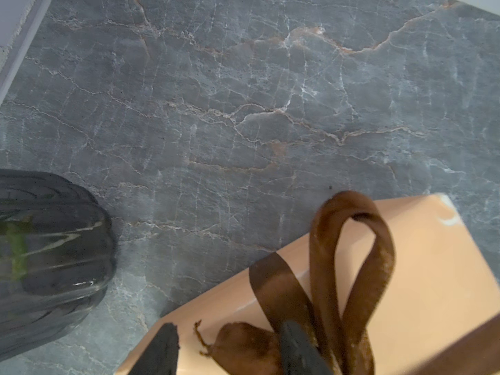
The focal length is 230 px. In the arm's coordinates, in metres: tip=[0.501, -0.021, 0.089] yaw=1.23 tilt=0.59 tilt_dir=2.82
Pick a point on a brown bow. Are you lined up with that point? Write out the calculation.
Brown bow: at (256, 356)
Going straight down, the gripper lands at: (223, 331)
Error right in the image ≈ 0.013 m
Error up in the image ≈ -0.008 m
Image right, in the arm's axes = (cos(yaw), sin(yaw)) = (cos(1.23), sin(1.23)) = (0.334, 0.942)
Image up, in the arm's axes = (-sin(yaw), cos(yaw)) = (-0.942, 0.334)
Move = error right * image right + error up * image up = 0.013 * (0.334, 0.942) + (-0.008) * (-0.942, 0.334) = (0.012, 0.010) m
New position = tip + move = (0.501, -0.021) + (0.012, 0.010) = (0.513, -0.011) m
Distance to move = sqrt(0.012^2 + 0.010^2) = 0.016 m
Lined up (within 0.02 m)? 0.016 < 0.02, so yes
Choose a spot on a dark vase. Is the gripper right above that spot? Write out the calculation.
Dark vase: at (2, 244)
Going straight down, the gripper lands at: (223, 331)
Error right in the image ≈ -0.093 m
Error up in the image ≈ 0.035 m
Image right, in the arm's axes = (cos(yaw), sin(yaw)) = (cos(1.23), sin(1.23)) = (0.334, 0.942)
Image up, in the arm's axes = (-sin(yaw), cos(yaw)) = (-0.942, 0.334)
Move = error right * image right + error up * image up = -0.093 * (0.334, 0.942) + 0.035 * (-0.942, 0.334) = (-0.064, -0.076) m
New position = tip + move = (0.501, -0.021) + (-0.064, -0.076) = (0.437, -0.097) m
Distance to move = sqrt((-0.064)^2 + (-0.076)^2) = 0.099 m
Lined up (within 0.02 m)? 0.099 >= 0.02, so no
